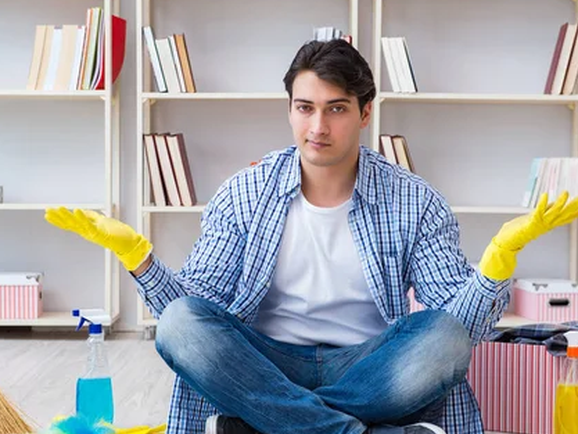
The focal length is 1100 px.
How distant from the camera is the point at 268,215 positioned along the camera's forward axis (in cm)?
231

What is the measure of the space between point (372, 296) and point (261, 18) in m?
2.21

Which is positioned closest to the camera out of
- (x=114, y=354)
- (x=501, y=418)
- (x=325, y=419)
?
(x=325, y=419)

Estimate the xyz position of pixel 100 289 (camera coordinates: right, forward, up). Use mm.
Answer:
(-738, 4330, -282)

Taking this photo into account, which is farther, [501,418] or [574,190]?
[574,190]

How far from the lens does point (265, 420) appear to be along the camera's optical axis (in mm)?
2111

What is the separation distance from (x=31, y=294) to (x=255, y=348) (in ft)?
6.61

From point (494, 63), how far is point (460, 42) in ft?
0.50

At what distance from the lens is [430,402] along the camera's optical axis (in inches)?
84.4

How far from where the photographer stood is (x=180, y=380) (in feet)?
7.32

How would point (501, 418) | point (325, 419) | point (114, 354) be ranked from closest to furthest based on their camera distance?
point (325, 419) < point (501, 418) < point (114, 354)

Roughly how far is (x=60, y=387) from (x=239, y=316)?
981 mm

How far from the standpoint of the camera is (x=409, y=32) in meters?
4.26

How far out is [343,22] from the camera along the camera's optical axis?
427cm

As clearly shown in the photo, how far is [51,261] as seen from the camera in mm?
4320

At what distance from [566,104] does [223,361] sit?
2579mm

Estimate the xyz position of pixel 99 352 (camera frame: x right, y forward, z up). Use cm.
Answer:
(-41, 242, -30)

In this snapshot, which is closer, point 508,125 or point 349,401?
point 349,401

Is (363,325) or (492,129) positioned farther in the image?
(492,129)

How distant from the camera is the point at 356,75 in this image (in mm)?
2233

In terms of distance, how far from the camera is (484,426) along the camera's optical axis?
101 inches

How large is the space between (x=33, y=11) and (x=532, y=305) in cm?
220

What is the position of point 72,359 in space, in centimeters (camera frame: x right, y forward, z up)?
(-69, 355, -46)
